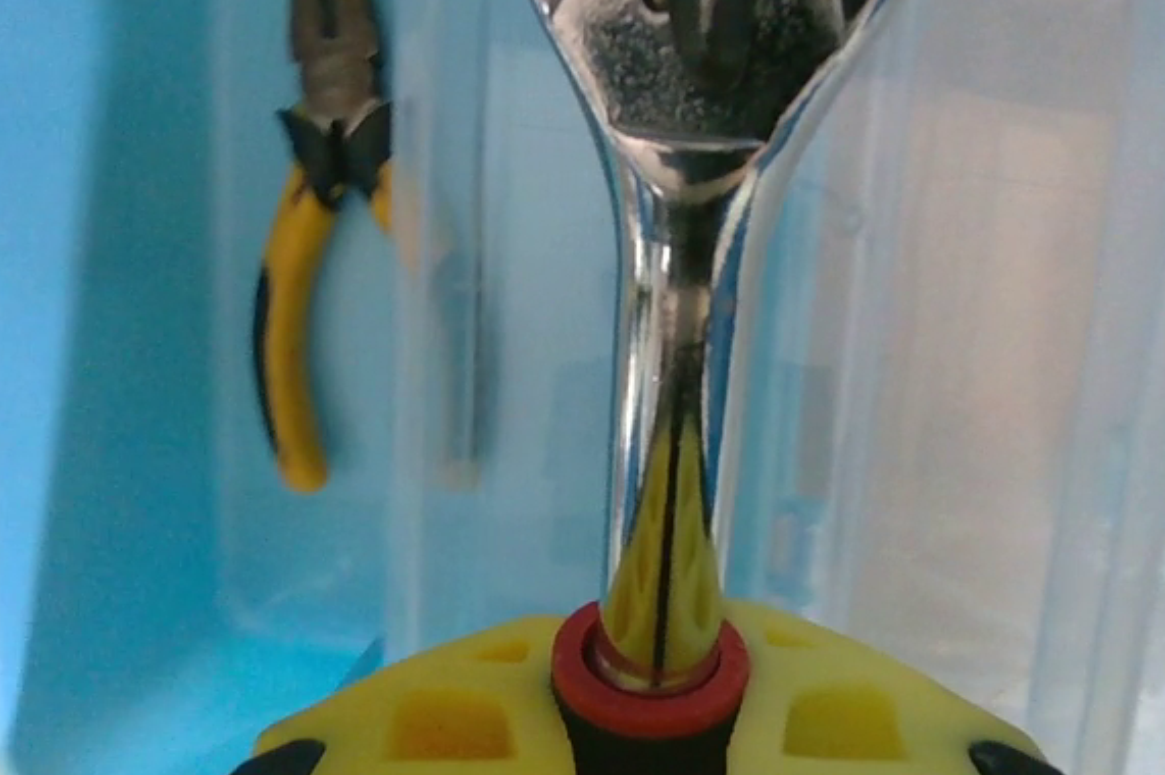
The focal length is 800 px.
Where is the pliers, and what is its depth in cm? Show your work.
Location: (339, 125)
Endpoints: (288, 180), (390, 191)
Size in pixels = sqrt((390 - 288)**2 + (191 - 180)**2) = 103 px
Real size ~ 2.6 cm
Distance from the camera = focal length * real size / size in pixels = 800 * 2.6 / 103 = 20.2 cm
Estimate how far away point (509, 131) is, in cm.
20.0
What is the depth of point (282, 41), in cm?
20.1
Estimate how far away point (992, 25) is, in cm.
18.8
